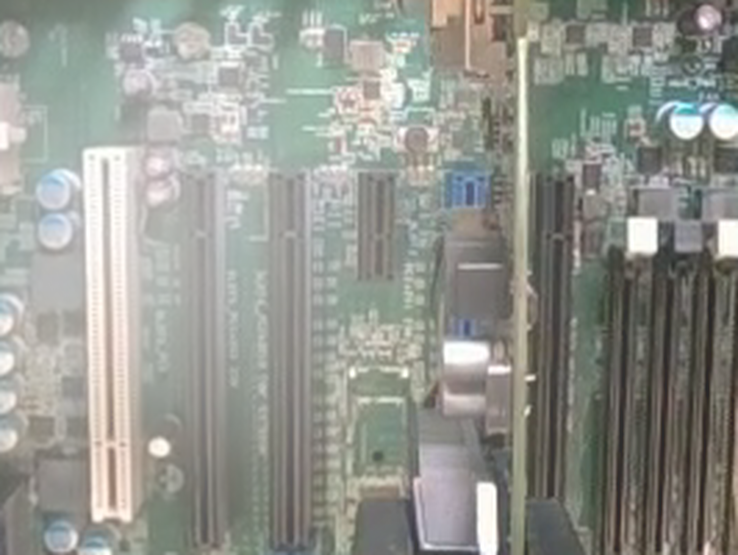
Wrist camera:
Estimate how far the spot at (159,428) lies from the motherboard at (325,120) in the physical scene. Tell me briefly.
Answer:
Approximately 83 millimeters.
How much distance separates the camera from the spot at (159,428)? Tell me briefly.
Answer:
Around 260 millimeters.
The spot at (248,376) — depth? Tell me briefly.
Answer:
Approximately 262 millimeters.
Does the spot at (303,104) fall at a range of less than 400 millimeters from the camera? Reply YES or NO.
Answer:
YES
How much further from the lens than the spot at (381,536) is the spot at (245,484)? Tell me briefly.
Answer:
128 millimeters behind.
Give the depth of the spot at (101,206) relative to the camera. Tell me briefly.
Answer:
Estimated at 245 millimeters.
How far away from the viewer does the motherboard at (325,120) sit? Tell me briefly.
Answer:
Roughly 255 millimeters.
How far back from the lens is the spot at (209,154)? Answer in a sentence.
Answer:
It's about 256 millimeters away.
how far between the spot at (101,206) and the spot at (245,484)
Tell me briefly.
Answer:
Approximately 75 millimeters.
